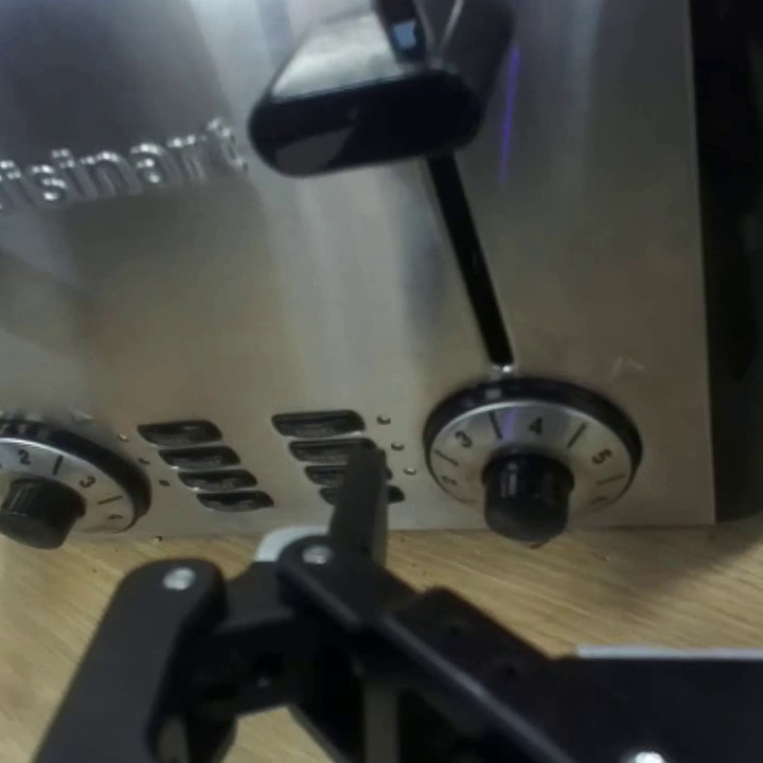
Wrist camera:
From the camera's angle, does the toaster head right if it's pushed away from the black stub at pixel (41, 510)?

yes

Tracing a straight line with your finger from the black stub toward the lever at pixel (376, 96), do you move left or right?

right

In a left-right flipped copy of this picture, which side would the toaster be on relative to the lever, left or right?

right

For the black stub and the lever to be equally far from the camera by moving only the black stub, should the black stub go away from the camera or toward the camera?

toward the camera

